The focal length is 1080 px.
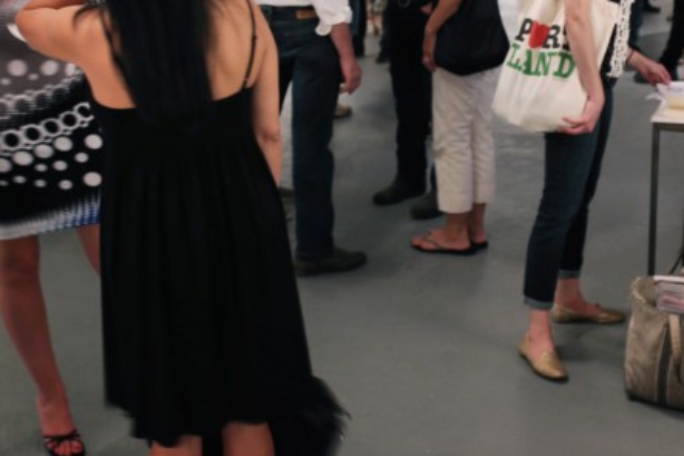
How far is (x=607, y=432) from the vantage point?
289 centimetres

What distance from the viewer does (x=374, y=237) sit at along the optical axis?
4.38 meters

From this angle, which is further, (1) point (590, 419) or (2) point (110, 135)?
(1) point (590, 419)

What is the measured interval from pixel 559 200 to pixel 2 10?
1.54 meters

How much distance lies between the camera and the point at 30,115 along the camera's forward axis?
8.55 feet

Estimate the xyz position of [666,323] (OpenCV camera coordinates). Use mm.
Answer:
(883, 261, 2911)

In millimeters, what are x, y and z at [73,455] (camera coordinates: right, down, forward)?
(-676, 571, 2885)

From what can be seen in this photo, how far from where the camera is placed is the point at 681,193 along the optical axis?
4757 mm

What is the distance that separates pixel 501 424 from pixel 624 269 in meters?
1.23

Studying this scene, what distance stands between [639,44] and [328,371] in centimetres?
584

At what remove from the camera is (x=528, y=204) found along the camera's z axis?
15.4 feet

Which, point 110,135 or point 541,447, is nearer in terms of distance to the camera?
point 110,135

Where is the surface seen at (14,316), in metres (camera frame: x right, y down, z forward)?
(-0.80, 0.21, 2.78)

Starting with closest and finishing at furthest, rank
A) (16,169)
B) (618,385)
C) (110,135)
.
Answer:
(110,135) < (16,169) < (618,385)

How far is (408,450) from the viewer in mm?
2837

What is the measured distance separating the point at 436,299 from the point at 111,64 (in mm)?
2054

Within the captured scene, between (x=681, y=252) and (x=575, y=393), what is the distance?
2.74ft

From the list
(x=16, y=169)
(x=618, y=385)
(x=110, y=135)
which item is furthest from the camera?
(x=618, y=385)

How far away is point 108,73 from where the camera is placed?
1.92m

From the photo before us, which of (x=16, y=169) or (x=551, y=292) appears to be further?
(x=551, y=292)

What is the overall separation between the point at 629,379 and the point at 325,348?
95 centimetres

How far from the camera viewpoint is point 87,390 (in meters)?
3.25

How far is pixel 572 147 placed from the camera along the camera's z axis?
9.71 feet
